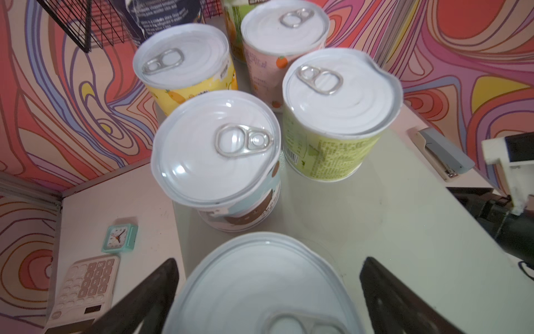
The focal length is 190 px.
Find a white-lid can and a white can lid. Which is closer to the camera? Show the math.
White-lid can: pixel (217, 140), depth ≈ 10.8 cm
White can lid: pixel (182, 56), depth ≈ 14.8 cm
Depths: 10.8 < 14.8
Answer: white-lid can
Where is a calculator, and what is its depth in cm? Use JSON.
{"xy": [84, 298], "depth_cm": 41.6}
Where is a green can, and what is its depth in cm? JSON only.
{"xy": [342, 96], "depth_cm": 12.2}
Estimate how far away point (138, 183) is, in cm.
56.8
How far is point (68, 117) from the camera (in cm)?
44.4
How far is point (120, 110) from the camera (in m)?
0.484
